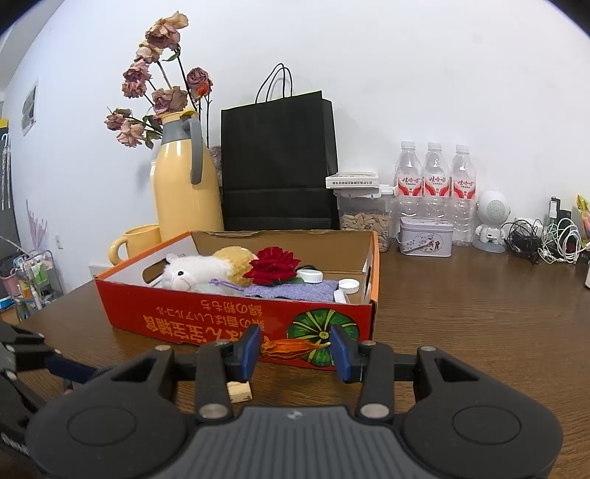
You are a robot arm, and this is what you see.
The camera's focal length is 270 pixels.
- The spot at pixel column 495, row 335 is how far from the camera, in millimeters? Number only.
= 238
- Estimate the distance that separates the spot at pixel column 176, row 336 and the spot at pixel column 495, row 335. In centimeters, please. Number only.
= 34.8
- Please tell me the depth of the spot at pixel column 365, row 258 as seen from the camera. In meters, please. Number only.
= 0.412
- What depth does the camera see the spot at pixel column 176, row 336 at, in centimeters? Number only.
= 26.4
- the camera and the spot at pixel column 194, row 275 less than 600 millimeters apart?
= Yep.
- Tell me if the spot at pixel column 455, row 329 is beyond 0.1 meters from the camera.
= Yep.
